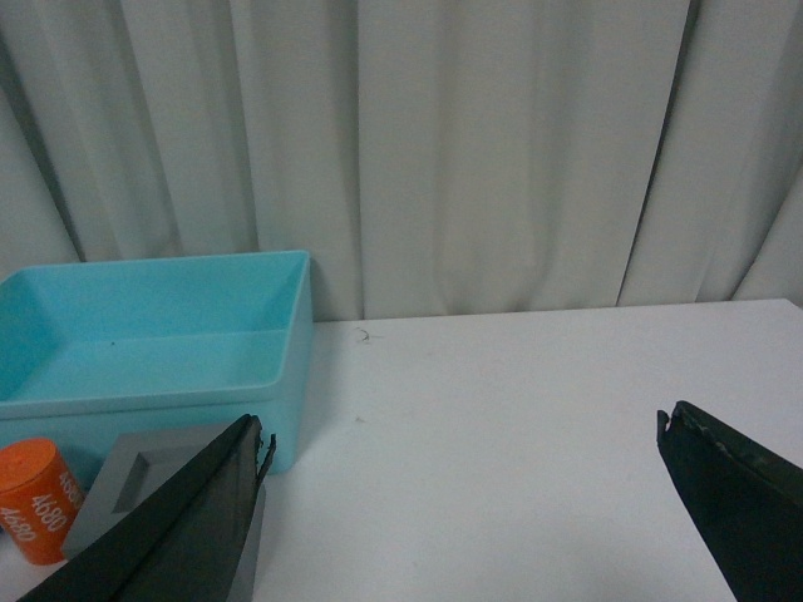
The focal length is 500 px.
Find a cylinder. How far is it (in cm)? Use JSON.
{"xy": [35, 499], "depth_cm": 33.0}
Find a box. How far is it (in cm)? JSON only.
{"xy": [152, 337], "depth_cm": 59.6}
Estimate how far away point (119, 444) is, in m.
0.35
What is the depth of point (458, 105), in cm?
49.2
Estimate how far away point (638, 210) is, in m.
0.56
